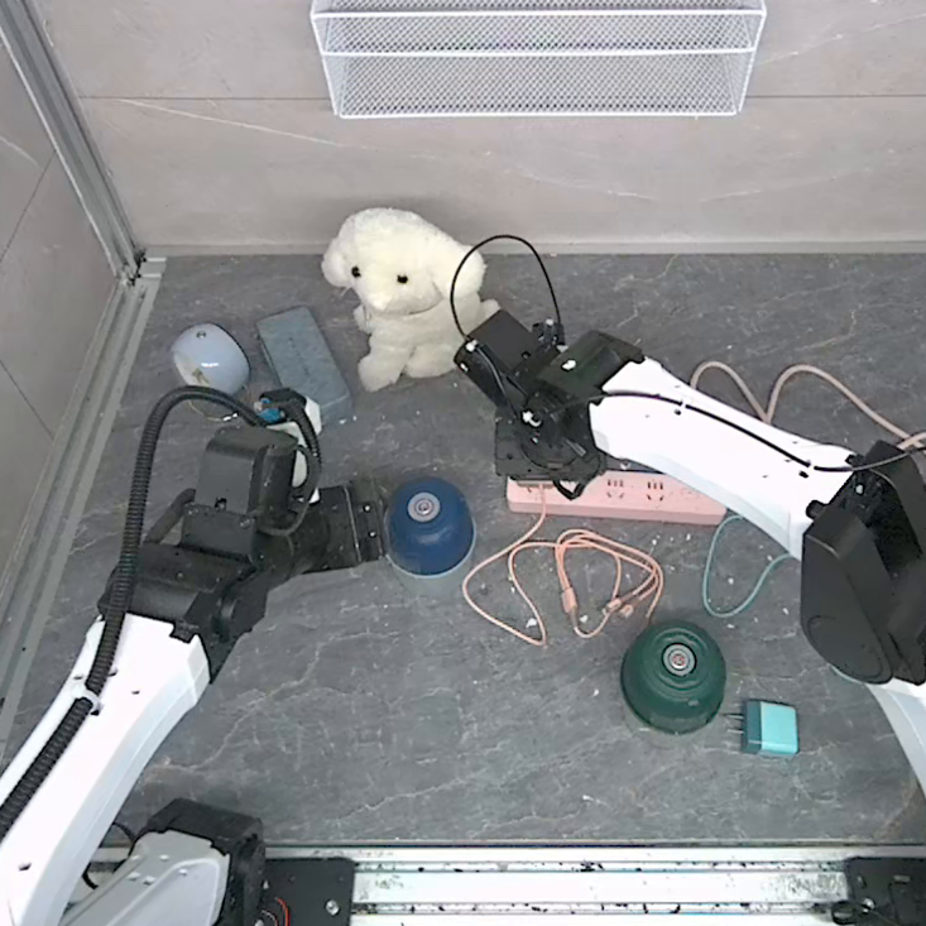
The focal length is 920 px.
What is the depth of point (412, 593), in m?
0.920
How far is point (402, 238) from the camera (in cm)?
95.8
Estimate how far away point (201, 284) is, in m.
1.206
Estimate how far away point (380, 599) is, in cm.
92.7
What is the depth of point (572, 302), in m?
1.177
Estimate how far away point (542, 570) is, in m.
0.946
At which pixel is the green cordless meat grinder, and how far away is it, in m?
(675, 675), 0.765 m
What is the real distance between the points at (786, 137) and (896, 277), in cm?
24.9
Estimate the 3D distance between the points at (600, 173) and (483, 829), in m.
0.750
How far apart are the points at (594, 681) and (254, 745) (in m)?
0.318
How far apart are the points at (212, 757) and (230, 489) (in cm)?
37.3
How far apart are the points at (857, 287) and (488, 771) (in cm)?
75.2
